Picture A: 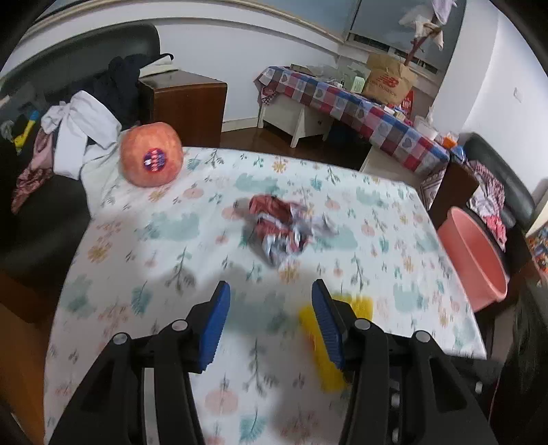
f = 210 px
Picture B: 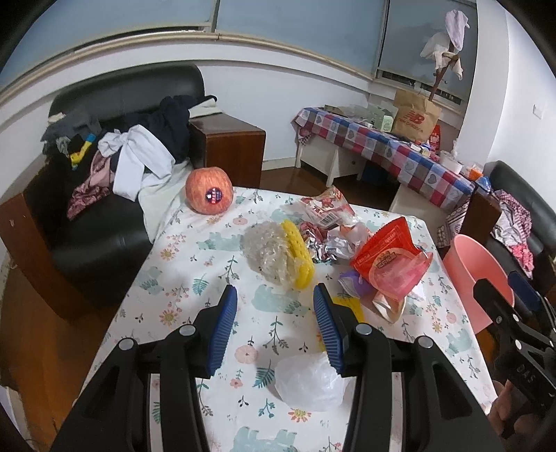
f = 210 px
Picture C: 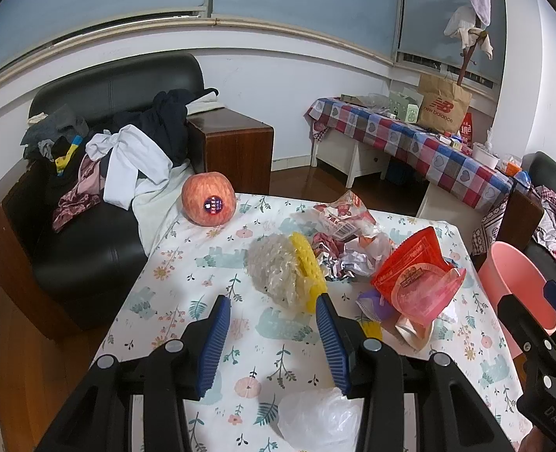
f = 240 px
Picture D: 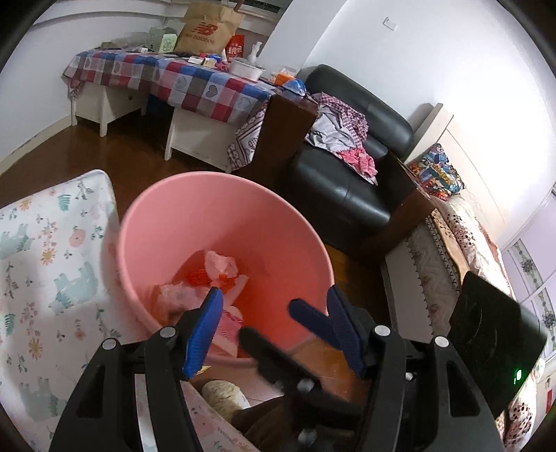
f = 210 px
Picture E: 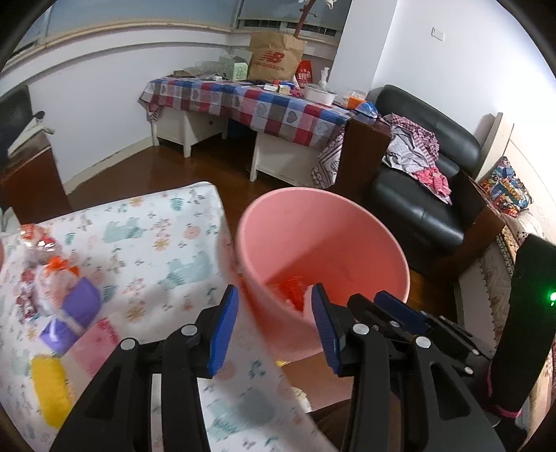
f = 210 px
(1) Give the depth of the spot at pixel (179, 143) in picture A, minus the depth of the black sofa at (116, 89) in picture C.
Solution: -47.0 centimetres.
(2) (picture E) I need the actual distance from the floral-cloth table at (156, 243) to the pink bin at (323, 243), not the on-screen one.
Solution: 27.1 centimetres.
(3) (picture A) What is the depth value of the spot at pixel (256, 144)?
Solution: 136.0 centimetres.
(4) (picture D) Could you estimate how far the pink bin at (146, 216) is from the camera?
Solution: 18.8 centimetres.
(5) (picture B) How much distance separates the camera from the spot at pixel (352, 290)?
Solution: 25.3 centimetres.
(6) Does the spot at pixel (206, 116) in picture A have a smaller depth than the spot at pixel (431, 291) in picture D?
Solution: Yes.
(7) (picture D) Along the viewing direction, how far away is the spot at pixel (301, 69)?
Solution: 109.9 centimetres.
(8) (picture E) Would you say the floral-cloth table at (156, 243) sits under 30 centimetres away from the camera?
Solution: Yes.
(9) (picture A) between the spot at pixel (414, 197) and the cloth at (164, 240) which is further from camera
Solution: The spot at pixel (414, 197).
